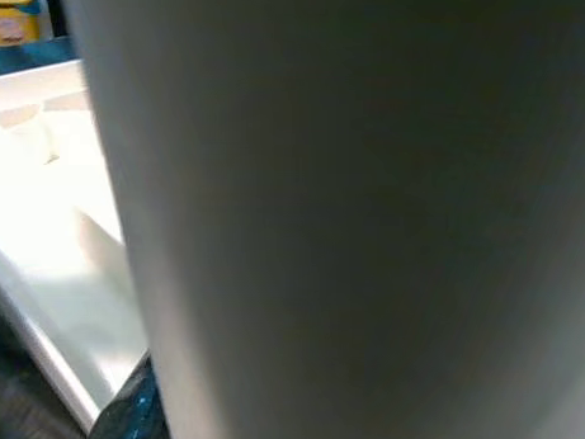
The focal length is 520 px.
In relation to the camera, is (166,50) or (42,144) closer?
(166,50)

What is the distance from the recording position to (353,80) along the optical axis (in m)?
0.04

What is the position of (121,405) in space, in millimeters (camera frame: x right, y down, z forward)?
(-23, 25, 68)

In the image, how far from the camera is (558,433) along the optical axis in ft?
0.19

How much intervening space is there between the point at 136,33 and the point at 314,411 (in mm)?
42

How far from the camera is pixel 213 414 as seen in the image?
0.198 feet

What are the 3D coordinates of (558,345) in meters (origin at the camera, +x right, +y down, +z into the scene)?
(0.027, 0.013, 0.052)

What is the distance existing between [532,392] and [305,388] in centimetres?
2.4

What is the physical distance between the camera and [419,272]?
0.153 ft

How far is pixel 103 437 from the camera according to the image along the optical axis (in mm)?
64

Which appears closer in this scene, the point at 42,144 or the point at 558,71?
the point at 558,71

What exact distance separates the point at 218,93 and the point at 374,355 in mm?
29

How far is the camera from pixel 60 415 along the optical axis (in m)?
0.19

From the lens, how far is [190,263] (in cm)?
5.4

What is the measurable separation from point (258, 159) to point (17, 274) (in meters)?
0.23

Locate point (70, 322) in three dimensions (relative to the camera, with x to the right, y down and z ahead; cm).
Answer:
(-9.7, 4.5, 22.1)

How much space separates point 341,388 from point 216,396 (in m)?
0.02

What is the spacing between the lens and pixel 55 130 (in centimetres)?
35.6

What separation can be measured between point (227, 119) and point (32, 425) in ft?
0.60

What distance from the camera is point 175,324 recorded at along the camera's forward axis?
5.9 cm

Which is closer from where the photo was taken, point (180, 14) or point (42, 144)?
point (180, 14)
